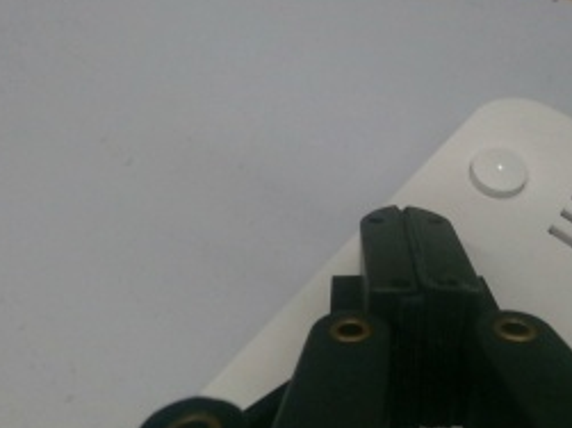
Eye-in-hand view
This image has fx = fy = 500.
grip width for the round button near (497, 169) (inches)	0.5
